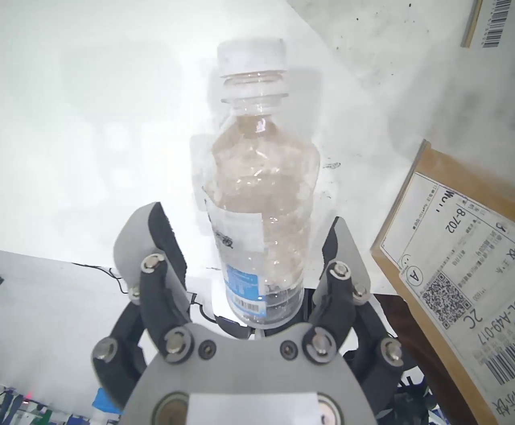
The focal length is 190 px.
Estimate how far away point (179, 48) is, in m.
0.104
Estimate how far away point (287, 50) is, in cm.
10.5
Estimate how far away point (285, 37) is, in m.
0.102
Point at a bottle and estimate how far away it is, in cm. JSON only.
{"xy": [260, 186], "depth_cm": 9.0}
